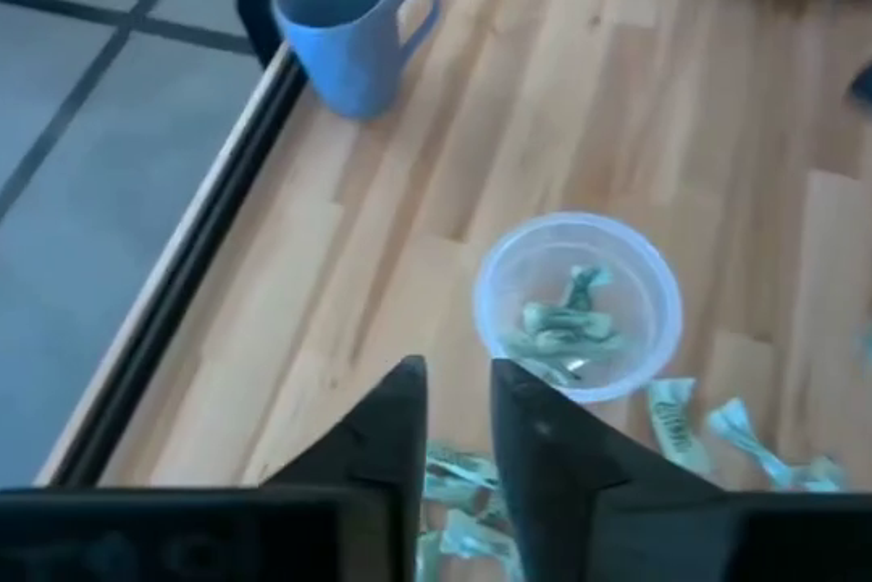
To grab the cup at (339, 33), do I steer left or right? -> left
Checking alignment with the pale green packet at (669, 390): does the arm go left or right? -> right
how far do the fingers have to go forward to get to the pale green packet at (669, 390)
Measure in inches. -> 7.7
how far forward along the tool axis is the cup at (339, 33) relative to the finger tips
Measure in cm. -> 29.7
